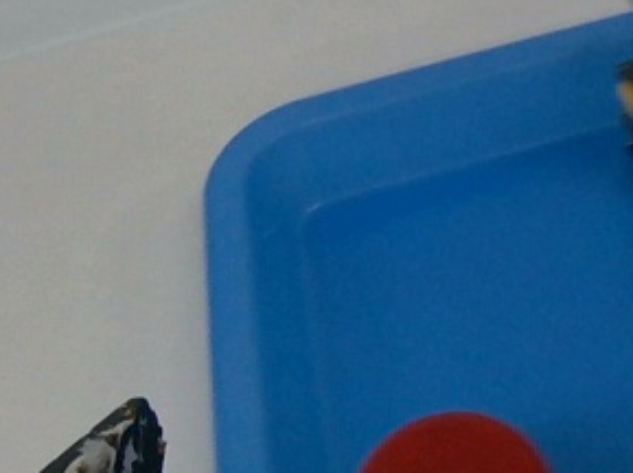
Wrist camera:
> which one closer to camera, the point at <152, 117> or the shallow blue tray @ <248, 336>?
The shallow blue tray @ <248, 336>
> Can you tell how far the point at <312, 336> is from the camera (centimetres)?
29.0cm
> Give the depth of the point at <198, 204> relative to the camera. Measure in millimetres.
358mm
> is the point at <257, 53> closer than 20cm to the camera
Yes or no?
No
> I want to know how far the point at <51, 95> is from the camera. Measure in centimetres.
44.0cm
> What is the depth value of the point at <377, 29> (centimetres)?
41.3cm
